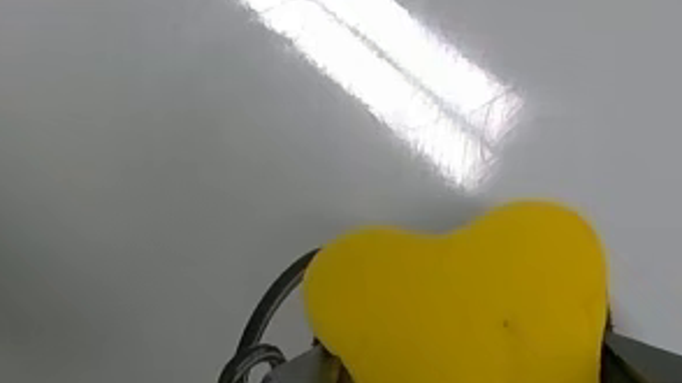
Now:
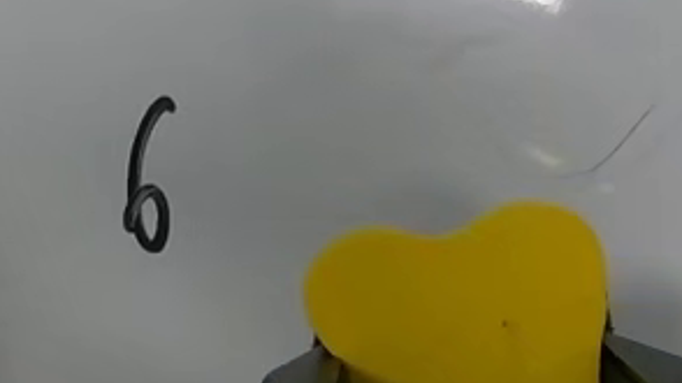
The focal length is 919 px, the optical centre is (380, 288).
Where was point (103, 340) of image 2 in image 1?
out of view
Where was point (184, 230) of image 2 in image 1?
out of view
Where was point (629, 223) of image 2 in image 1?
out of view
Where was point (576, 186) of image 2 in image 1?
out of view
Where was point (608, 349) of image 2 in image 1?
on the gripper
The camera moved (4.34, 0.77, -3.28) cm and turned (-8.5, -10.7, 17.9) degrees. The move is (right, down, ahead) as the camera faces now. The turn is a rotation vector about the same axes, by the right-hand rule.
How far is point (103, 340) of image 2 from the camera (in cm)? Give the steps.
Match in image 1: out of view, so can't triangulate
Depth ≈ 16.1 cm
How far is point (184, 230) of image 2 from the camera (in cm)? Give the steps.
Match in image 1: out of view, so can't triangulate
Depth ≈ 15.3 cm
